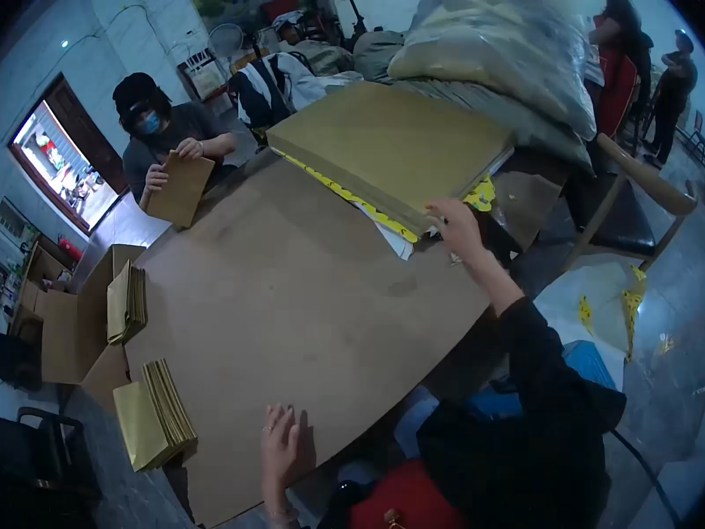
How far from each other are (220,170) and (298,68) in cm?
64.1

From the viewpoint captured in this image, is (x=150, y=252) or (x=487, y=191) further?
(x=150, y=252)

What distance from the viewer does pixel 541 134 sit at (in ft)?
2.042

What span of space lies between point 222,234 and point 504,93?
1.021 m

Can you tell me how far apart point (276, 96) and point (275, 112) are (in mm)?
81

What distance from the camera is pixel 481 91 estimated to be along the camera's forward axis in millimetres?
692

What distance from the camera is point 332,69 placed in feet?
4.030

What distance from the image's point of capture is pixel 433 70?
75.7 cm

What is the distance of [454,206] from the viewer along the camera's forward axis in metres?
0.433

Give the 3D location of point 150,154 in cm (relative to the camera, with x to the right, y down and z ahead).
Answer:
(-74.0, -40.7, 72.6)

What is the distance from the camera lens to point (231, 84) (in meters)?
0.982

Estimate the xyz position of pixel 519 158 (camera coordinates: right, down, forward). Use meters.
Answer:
(0.525, -0.338, 0.687)

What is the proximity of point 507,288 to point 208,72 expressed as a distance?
10.321 feet

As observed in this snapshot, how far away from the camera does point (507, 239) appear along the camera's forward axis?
1.898 feet

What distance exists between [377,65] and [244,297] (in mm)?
1441

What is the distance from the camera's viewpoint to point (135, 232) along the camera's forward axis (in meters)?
1.858

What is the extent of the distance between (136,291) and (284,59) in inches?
47.61

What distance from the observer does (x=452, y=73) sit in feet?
2.343

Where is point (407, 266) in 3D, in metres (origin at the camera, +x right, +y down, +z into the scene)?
(0.124, 0.005, 0.598)
